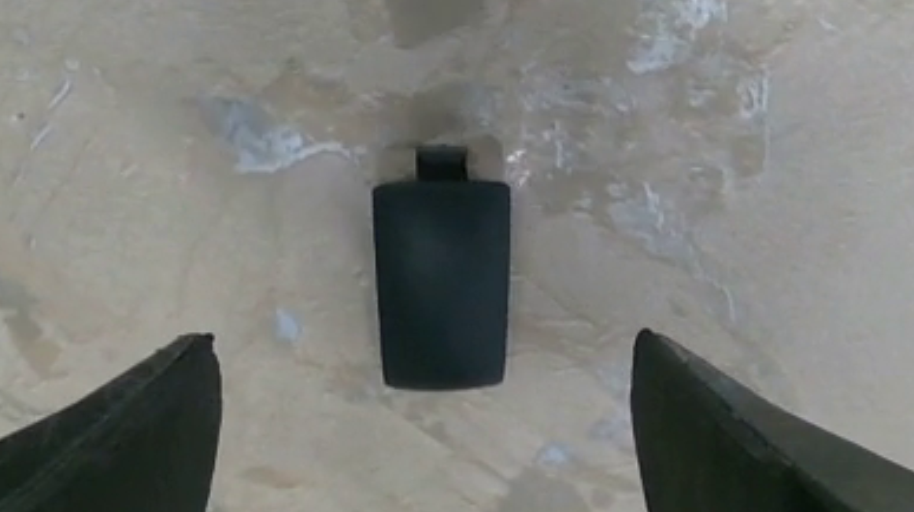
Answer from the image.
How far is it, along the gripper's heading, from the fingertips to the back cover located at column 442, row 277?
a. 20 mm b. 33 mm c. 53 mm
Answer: b
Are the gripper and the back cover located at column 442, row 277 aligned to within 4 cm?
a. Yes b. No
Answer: a
